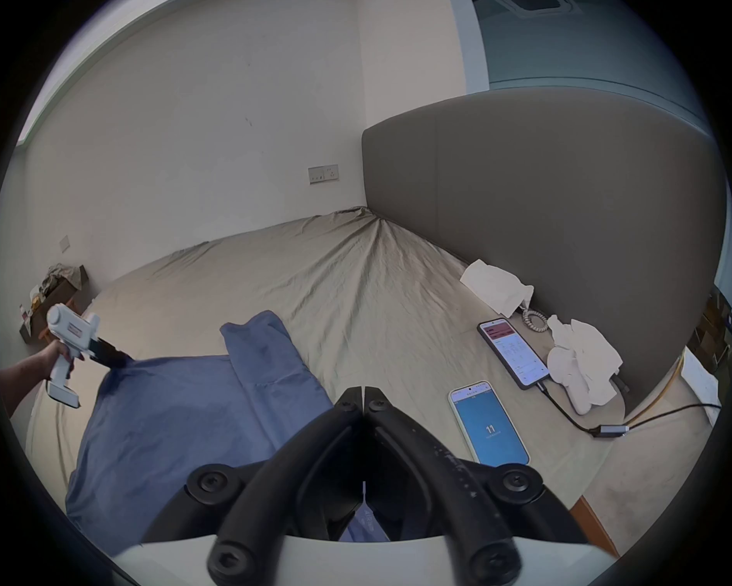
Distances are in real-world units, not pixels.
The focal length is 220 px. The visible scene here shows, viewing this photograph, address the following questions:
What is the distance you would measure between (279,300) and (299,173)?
0.932m

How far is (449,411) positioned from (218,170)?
1.431m

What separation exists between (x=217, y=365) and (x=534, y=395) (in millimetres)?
564

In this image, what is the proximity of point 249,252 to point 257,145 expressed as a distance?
65.7 centimetres

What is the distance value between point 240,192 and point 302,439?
1350mm

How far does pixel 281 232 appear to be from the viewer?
104.0cm

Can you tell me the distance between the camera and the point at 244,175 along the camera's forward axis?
0.999 meters

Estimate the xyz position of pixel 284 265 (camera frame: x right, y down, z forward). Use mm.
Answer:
(-272, -91, 696)

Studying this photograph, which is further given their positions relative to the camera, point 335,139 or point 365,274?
point 335,139

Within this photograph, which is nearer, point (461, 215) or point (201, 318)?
point (201, 318)

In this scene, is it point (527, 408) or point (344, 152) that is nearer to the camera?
point (527, 408)

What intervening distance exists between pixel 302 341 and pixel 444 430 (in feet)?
0.959

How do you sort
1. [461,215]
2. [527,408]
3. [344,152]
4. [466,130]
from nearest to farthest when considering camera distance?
[527,408], [466,130], [461,215], [344,152]

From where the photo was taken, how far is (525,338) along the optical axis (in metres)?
0.361

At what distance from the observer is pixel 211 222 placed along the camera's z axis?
3.439 ft

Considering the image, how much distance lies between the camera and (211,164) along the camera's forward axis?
88.8cm

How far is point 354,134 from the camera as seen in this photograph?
42.62 inches

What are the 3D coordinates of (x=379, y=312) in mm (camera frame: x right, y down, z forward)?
(29, 42, 462)

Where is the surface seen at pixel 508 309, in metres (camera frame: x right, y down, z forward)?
(0.312, 0.035, 0.417)

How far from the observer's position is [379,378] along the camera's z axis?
32.5 centimetres

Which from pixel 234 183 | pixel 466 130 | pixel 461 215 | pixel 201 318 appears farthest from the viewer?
pixel 234 183

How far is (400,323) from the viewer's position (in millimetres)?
429

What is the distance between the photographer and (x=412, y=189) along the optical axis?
769 millimetres
